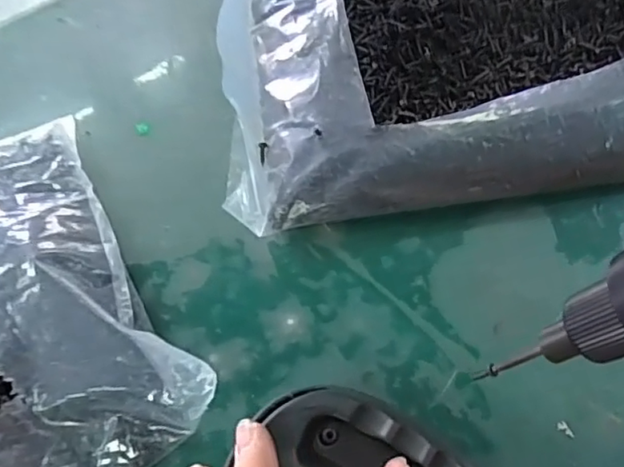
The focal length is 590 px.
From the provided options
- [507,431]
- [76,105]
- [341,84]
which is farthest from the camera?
[76,105]

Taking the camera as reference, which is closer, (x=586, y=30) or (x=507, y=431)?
(x=507, y=431)

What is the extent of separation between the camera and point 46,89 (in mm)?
414

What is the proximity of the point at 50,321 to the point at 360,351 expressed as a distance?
5.96 inches

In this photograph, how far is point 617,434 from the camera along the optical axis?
274 millimetres

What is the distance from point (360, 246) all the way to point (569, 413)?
0.478 ft

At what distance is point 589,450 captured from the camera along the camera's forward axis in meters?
0.27

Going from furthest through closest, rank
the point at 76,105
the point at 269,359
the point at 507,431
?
1. the point at 76,105
2. the point at 269,359
3. the point at 507,431

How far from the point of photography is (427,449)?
0.793 ft

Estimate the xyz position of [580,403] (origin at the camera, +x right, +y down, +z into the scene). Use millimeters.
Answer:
(138, 88, 284)

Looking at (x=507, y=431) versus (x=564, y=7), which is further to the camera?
(x=564, y=7)

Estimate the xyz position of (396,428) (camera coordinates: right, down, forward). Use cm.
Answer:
(3.7, 8.4, 24.8)

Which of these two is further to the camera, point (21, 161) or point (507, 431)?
point (21, 161)

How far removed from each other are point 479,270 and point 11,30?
354mm

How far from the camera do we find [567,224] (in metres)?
0.33

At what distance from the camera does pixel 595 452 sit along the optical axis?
273 mm

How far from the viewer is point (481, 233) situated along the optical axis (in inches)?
13.30

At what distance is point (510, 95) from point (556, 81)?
0.099 feet

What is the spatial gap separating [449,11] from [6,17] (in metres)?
0.30

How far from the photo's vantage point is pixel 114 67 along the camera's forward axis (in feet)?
1.37

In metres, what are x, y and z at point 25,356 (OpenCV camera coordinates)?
(-0.132, 0.058, 0.294)

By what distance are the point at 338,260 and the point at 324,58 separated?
126 millimetres

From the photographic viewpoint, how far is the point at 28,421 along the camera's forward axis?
0.29m
